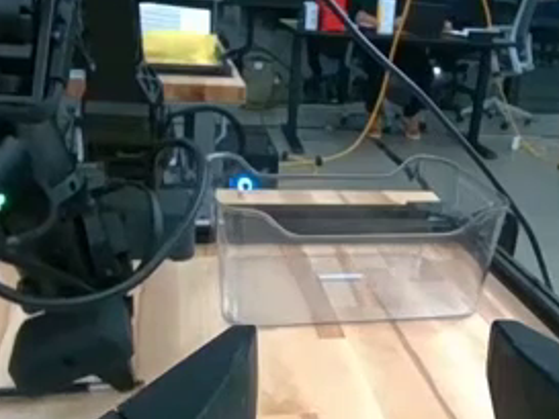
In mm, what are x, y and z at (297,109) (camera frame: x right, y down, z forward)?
(125, -634, 4303)

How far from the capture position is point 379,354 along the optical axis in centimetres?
52.5

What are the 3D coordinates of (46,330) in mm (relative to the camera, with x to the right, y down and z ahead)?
(-130, 68, 379)

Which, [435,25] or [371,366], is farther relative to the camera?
[435,25]

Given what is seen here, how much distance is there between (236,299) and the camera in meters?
0.55

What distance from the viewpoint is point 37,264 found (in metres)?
0.39

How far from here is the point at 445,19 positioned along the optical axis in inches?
154.36

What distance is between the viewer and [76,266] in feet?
1.31

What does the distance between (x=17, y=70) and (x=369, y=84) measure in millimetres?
4289

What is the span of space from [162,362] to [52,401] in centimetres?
8.3

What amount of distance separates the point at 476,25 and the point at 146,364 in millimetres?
4199

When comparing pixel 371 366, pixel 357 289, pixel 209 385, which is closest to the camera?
pixel 209 385

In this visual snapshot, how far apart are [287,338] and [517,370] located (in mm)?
463

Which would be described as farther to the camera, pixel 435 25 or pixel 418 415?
pixel 435 25

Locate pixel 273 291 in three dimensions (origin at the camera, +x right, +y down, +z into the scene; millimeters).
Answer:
(-4, 69, 555)

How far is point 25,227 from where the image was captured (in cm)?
33.7

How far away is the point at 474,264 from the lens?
1.878 ft

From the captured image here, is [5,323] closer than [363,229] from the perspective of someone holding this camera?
Yes

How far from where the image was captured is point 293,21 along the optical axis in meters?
4.08

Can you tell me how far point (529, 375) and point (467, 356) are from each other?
466 mm

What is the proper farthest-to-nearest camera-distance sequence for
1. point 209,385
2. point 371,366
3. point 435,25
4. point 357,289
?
point 435,25
point 357,289
point 371,366
point 209,385

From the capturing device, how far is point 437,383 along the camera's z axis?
0.49 meters

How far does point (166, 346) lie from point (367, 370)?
6.25 inches
